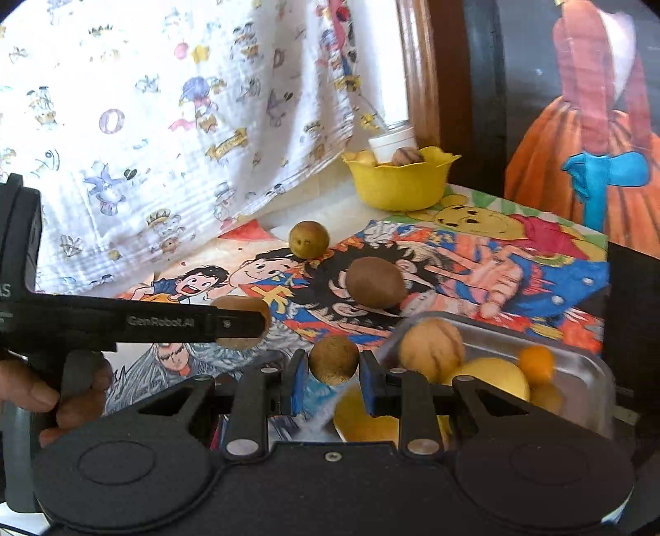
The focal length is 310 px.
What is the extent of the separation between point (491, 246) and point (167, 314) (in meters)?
0.36

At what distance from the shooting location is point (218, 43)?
0.30m

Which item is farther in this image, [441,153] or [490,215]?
[441,153]

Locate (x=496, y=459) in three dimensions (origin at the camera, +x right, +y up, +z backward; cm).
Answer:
(3.1, -3.4, -4.6)

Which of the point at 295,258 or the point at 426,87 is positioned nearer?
the point at 295,258

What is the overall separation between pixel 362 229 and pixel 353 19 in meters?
0.48

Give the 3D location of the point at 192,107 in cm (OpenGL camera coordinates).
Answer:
(-18.6, 23.2, -32.6)

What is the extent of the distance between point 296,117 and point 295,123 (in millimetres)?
11

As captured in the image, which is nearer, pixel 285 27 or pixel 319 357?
pixel 319 357

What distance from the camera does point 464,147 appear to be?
68.9cm

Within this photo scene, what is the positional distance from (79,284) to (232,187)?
0.851 feet

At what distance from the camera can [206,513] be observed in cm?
3.7

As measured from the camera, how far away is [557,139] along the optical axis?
0.55 metres

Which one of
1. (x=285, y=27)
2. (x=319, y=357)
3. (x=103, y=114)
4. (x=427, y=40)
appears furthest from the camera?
(x=427, y=40)

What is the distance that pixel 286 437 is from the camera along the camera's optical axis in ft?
0.65

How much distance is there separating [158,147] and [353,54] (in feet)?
1.49

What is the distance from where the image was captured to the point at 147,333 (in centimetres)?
12.8

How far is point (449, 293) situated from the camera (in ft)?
1.06

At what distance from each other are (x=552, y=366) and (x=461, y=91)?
0.70m

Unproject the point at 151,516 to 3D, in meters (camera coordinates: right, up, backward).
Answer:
(-0.029, -0.037, -0.032)

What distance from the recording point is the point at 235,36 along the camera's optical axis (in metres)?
0.31

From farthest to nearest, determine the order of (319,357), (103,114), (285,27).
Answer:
(285,27)
(103,114)
(319,357)

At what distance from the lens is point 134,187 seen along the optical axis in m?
0.31
